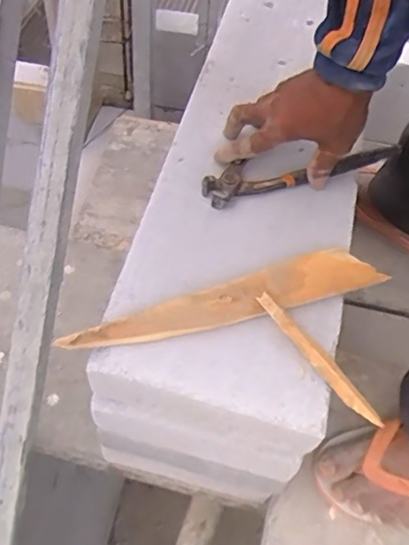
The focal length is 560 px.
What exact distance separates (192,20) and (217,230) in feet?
2.46

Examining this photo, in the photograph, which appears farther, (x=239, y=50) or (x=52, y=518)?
(x=52, y=518)

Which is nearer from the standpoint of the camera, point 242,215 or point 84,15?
point 84,15

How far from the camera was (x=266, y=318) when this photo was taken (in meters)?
0.50

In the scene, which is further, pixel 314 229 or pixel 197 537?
pixel 197 537

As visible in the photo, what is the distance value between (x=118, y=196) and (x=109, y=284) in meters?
0.18

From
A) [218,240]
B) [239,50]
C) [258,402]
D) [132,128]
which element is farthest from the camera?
[132,128]

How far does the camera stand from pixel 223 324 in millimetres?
491

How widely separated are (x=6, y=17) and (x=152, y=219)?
0.748 feet

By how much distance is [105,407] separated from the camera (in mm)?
536

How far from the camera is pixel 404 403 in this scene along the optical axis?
645 mm

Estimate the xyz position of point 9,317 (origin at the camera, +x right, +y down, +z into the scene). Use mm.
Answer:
(-285, 63, 810)

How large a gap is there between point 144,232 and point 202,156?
12.4 centimetres

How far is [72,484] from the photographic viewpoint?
4.419 ft

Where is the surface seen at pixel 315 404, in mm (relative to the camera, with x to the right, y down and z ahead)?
(86, 102, 470)

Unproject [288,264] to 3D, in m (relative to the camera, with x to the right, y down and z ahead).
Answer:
(0.075, -0.010, 0.527)

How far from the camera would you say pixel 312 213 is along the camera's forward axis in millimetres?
578

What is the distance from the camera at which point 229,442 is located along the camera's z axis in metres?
0.53

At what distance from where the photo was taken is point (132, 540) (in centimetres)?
268.2

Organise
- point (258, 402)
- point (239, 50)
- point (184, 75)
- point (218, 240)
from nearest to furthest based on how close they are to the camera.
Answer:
1. point (258, 402)
2. point (218, 240)
3. point (239, 50)
4. point (184, 75)

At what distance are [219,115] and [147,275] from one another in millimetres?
233

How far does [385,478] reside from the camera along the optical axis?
25.56 inches

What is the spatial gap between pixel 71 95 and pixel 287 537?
0.52 metres
